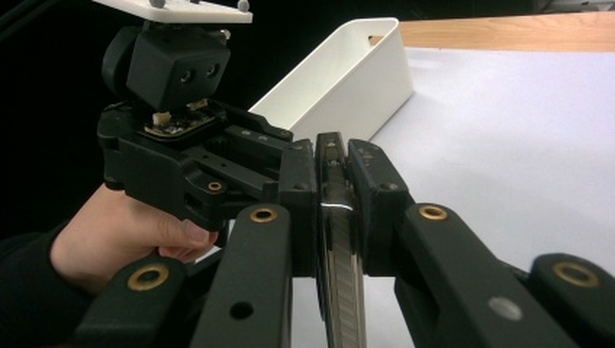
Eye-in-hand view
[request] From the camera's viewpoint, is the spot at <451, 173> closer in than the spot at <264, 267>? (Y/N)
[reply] N
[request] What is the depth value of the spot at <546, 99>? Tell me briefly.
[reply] Roughly 0.300 m from the viewpoint.
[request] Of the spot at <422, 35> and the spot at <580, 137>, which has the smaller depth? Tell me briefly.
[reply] The spot at <580, 137>, it seems.
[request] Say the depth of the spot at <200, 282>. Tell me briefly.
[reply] Roughly 0.069 m from the viewpoint.
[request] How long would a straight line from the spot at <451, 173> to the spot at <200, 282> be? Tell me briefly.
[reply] approx 0.281 m
